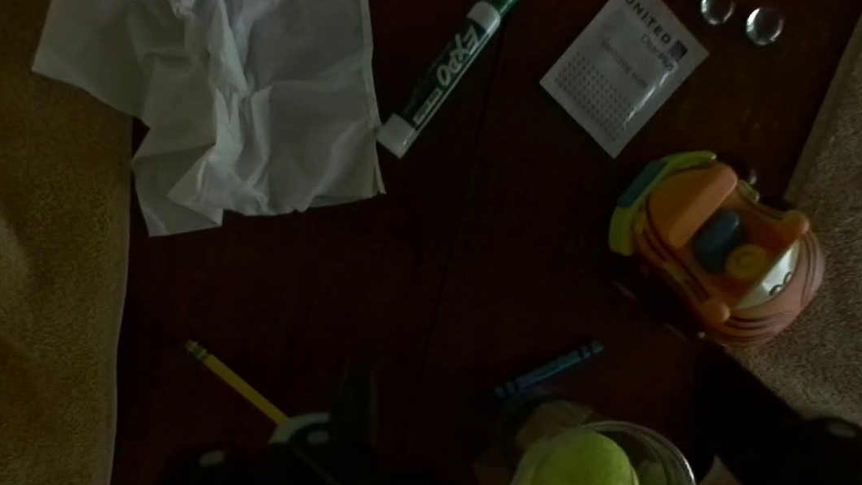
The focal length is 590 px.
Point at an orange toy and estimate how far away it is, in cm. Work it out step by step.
Position in the image: (731, 250)
Endpoints: (640, 175), (798, 311)
Size in the image = sqrt((798 - 640)^2 + (311 - 175)^2) = 208 px
Physical size ≈ 11.4 cm
Depth = focal length * physical size / size in the image = 590 * 11.4 / 208 = 32.3 cm
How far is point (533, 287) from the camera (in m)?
0.369
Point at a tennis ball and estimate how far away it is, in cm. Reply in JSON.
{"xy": [582, 479], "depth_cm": 30.2}
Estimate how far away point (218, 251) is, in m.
0.349
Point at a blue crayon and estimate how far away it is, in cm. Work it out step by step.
Position in the image: (561, 363)
Endpoints: (495, 396), (600, 344)
Size in the image = sqrt((600 - 495)^2 + (396 - 344)^2) = 117 px
Physical size ≈ 7.4 cm
Depth = focal length * physical size / size in the image = 590 * 7.4 / 117 = 37.3 cm
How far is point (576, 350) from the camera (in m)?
0.377
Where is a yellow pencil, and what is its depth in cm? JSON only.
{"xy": [200, 354], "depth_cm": 35.4}
